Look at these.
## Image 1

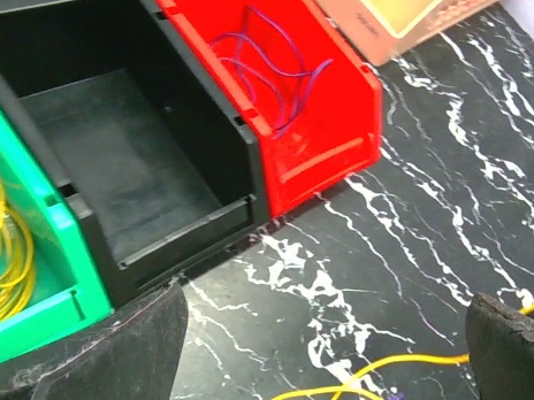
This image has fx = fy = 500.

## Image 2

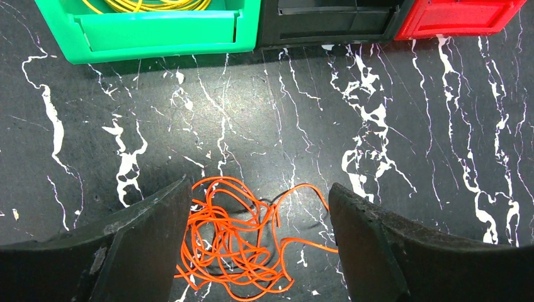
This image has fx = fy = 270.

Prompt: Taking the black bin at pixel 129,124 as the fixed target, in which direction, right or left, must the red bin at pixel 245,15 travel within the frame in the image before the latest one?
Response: left

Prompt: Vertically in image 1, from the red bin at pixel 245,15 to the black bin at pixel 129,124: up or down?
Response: down

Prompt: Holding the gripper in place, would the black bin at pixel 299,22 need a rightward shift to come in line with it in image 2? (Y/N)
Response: N

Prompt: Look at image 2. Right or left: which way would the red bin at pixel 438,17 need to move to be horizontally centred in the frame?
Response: left

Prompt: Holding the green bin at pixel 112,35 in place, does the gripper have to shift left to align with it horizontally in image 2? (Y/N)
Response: Y

